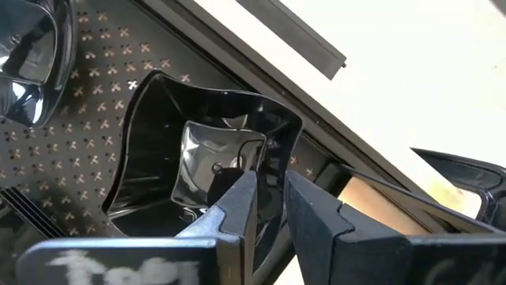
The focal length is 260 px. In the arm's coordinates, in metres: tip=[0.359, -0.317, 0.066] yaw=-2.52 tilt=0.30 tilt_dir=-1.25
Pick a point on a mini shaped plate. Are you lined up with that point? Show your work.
Mini shaped plate: at (202, 159)
Spot straight below the gripper: (260, 164)
Gap right in the image ≈ -0.037 m
Gap up in the image ≈ 0.002 m
Image right, in the arm's axes = (cos(yaw), sin(yaw)) = (cos(-2.52), sin(-2.52)) = (-0.813, -0.582)
Image up, in the arm's axes = (-sin(yaw), cos(yaw)) = (0.582, -0.813)
Move = gap right × image right + gap up × image up = -0.037 × (-0.813, -0.582) + 0.002 × (0.582, -0.813) = (0.031, 0.020) m
New position = tip + move = (0.359, -0.317) + (0.031, 0.020) = (0.390, -0.297) m
Length of the move = √(0.031² + 0.020²) = 0.037 m
Lined up (within 0.02 m)? 0.037 ≥ 0.02, so no
